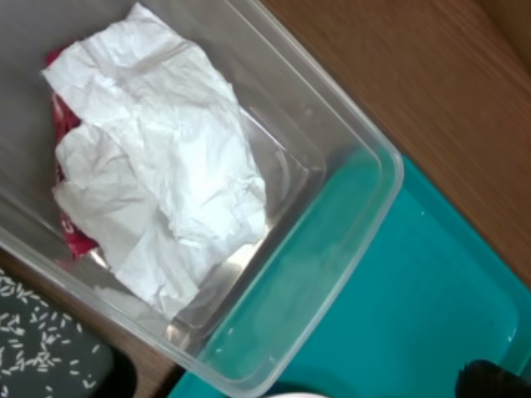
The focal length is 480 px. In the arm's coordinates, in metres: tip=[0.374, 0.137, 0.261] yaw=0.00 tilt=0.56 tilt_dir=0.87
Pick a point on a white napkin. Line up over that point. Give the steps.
White napkin: at (160, 193)
Going straight down, the gripper lands at: (97, 249)
Error right in the image ≈ 0.038 m
Error up in the image ≈ 0.035 m
Image right, in the arm's axes = (cos(yaw), sin(yaw)) = (cos(0.00), sin(0.00)) = (1.000, 0.000)
Image up, in the arm's axes = (-sin(yaw), cos(yaw)) = (0.000, 1.000)
Move = error right * image right + error up * image up = 0.038 * (1.000, 0.000) + 0.035 * (0.000, 1.000) = (0.038, 0.035) m
Target = tip + move = (0.374, 0.137) + (0.038, 0.035) = (0.412, 0.172) m
Length of the move = sqrt(0.038^2 + 0.035^2) = 0.052 m
Already lined up (within 0.02 m)? 0.052 >= 0.02, so no
